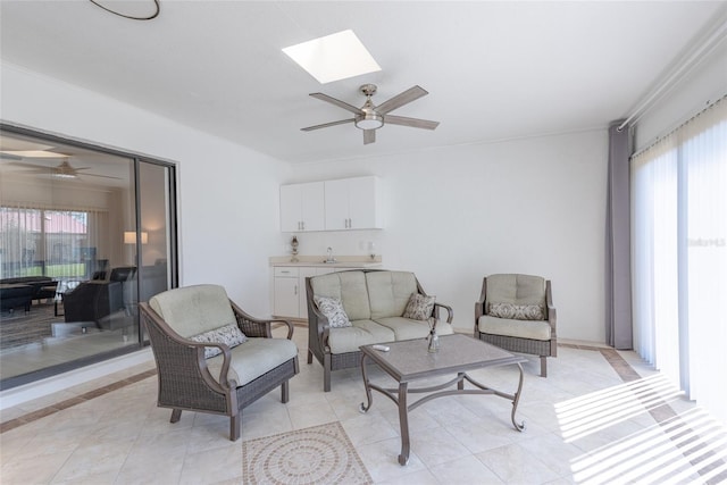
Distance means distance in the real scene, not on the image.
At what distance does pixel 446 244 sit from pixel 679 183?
2599mm

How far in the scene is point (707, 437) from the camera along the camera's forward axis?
2188 millimetres

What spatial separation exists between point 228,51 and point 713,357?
4054 millimetres

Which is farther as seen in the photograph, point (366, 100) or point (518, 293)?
point (518, 293)

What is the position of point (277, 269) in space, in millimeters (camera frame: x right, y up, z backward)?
(-1391, -442, -5562)

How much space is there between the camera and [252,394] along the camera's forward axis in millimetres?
2379

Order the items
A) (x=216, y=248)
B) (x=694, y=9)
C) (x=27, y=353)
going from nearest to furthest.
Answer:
(x=694, y=9) < (x=27, y=353) < (x=216, y=248)

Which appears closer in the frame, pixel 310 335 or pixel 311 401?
pixel 311 401

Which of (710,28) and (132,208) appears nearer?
(710,28)

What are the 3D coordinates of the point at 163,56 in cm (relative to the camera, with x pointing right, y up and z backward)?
(-147, 137, -251)

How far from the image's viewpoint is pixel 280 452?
2.11 metres

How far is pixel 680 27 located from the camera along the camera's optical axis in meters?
2.22

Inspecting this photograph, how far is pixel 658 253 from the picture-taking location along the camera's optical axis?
328 centimetres

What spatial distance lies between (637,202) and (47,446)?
5.51 meters

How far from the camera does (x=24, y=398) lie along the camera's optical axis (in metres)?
2.80

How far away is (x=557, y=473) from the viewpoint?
1.88 m

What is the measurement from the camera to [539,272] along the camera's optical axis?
4.48 meters

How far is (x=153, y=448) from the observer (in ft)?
7.16

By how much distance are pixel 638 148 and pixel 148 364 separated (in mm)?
5804

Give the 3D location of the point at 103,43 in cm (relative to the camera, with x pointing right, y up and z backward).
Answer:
(-179, 137, -236)

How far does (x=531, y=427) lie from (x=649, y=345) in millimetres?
2116

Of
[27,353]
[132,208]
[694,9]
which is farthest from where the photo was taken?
[132,208]

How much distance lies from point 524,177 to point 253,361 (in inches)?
156
